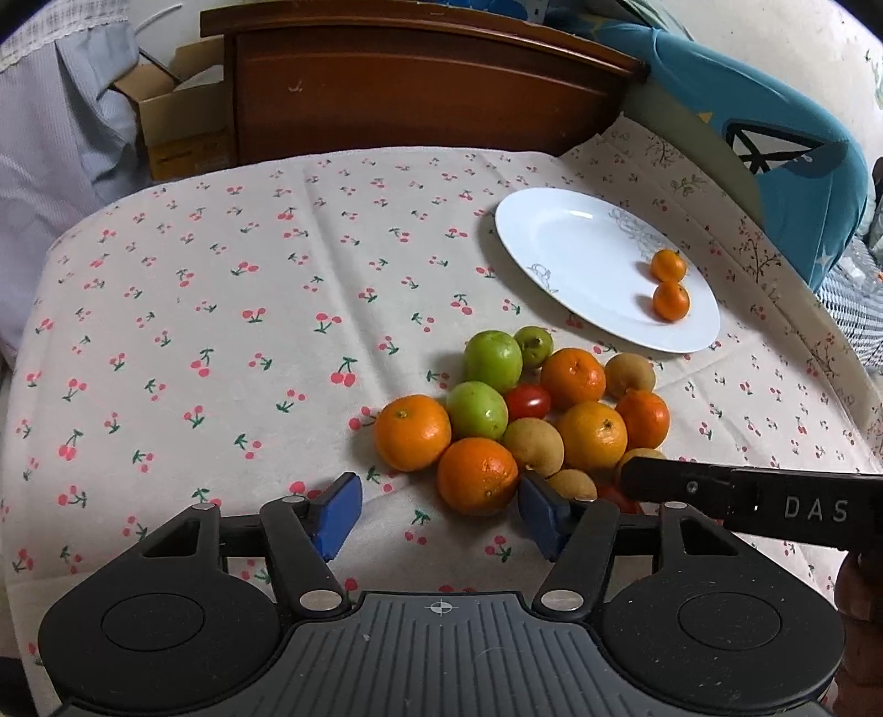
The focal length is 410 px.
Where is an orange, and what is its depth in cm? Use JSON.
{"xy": [479, 475], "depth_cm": 15.5}
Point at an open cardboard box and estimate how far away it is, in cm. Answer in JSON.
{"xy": [177, 127], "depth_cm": 37.8}
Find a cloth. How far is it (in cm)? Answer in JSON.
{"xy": [193, 304], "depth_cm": 21.0}
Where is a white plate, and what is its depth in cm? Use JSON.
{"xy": [552, 237], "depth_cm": 31.2}
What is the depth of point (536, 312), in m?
0.255
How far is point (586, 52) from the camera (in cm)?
32.5
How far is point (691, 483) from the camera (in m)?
0.114
